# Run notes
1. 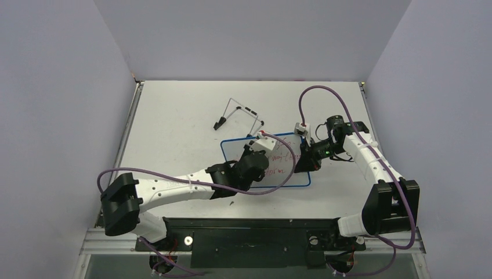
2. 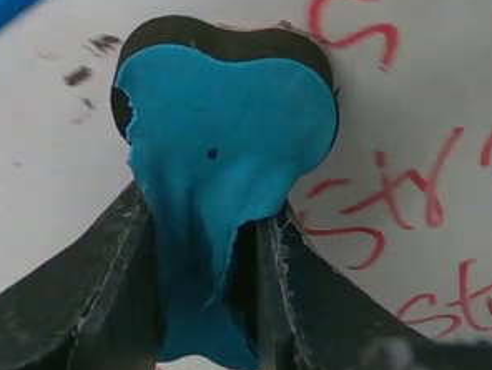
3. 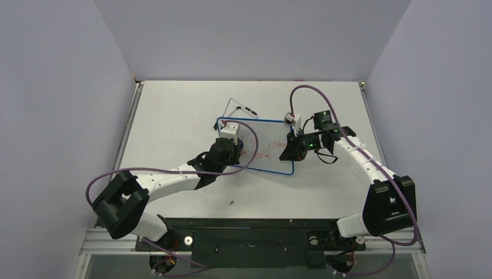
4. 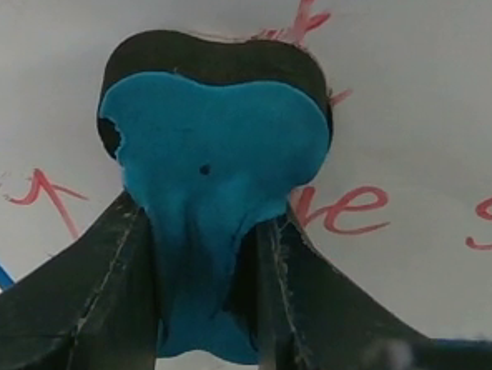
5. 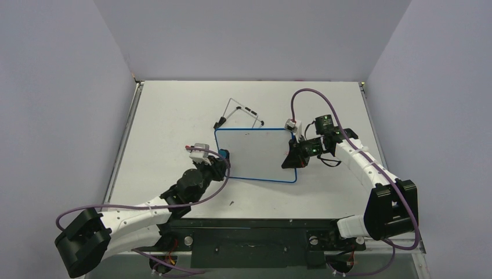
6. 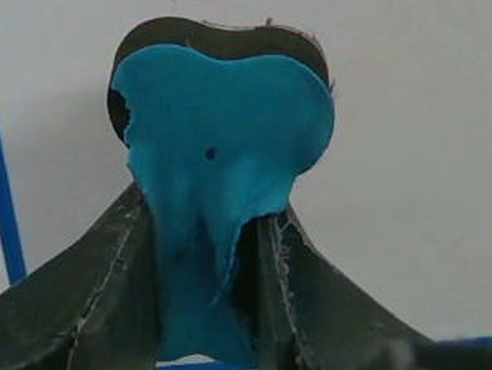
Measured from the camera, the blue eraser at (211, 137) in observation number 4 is 5 in away.
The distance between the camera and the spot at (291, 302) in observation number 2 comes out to 4 in.
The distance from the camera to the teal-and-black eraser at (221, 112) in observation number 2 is 5 in.
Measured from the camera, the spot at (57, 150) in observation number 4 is 6 in away.
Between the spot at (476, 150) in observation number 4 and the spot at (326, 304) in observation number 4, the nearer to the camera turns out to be the spot at (326, 304) in observation number 4.
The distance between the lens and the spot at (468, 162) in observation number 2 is 6 in.
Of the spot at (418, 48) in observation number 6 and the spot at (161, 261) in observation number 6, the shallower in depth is the spot at (161, 261) in observation number 6.
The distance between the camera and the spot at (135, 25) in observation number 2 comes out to 5 in.
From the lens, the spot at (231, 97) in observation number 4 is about 4 in away.
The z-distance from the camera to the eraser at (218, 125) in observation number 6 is 5 in.
